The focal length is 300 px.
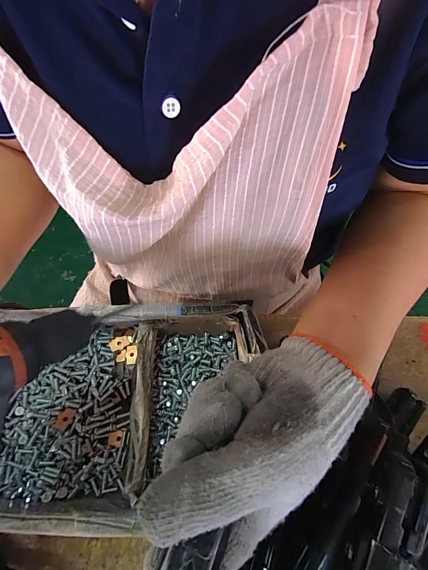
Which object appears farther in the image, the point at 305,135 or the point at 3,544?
the point at 3,544

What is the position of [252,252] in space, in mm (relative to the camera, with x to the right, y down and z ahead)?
(31, -26, 242)

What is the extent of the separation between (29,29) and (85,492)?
33.7 centimetres

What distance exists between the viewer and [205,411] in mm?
167

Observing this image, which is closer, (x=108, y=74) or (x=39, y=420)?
(x=108, y=74)

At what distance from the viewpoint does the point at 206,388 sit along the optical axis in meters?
0.186

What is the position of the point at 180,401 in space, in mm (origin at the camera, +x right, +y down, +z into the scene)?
(-33, 115, 295)

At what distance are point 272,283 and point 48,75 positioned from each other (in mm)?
237

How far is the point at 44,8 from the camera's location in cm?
14.6

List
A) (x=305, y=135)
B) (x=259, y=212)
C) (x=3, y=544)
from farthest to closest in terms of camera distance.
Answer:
(x=3, y=544) > (x=259, y=212) > (x=305, y=135)

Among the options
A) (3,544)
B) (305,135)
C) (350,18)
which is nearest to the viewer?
(350,18)

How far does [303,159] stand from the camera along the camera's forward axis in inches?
6.70

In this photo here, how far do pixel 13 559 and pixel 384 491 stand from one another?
1.004 ft

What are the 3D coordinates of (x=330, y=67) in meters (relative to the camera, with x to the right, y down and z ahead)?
(0.053, -0.099, 0.137)

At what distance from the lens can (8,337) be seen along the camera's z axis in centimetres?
16.8

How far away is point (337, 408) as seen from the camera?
0.162m

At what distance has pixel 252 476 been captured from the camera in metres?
0.140

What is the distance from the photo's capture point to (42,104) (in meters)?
0.160

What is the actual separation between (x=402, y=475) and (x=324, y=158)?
172 mm

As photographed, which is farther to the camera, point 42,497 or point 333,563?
point 42,497

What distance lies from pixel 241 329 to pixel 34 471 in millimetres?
227

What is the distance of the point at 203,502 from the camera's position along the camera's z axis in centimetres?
13.6

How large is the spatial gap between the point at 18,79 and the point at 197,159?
0.099 meters
